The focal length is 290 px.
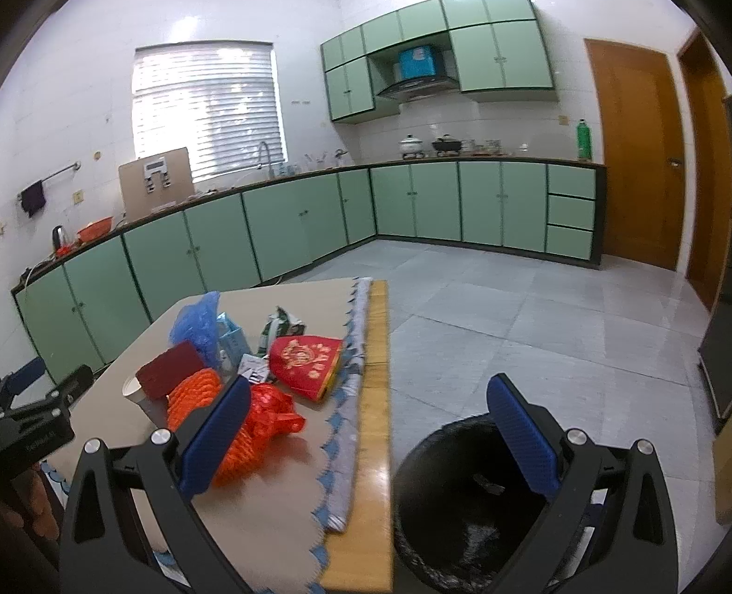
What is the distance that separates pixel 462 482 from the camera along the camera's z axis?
0.488m

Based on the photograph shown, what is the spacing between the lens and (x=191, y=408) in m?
0.212

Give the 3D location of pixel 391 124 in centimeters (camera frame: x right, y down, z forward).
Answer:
(27.0, -190.0, 273.4)

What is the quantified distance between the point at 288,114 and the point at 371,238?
155.8 cm

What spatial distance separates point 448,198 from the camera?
218.7cm

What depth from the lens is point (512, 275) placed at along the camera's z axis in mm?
1705

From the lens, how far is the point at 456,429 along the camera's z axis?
465 millimetres

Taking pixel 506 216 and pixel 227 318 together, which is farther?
pixel 506 216

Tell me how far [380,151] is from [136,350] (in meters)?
3.158

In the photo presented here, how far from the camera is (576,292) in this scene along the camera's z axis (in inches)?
54.06

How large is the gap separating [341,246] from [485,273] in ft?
4.214

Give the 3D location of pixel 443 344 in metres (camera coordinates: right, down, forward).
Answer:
(0.331, 0.202, 1.182)

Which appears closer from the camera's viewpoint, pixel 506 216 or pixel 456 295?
pixel 456 295

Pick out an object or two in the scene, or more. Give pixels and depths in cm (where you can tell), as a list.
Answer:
- black-lined bin (466, 501): 46.8 cm
- wooden door (634, 151)
- red mesh bag (270, 409)

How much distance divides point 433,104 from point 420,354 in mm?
2513

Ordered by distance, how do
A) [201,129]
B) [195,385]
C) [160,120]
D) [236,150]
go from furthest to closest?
[236,150] → [201,129] → [160,120] → [195,385]

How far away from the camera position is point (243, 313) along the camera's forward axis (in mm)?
539

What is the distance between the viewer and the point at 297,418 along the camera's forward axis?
0.231 metres
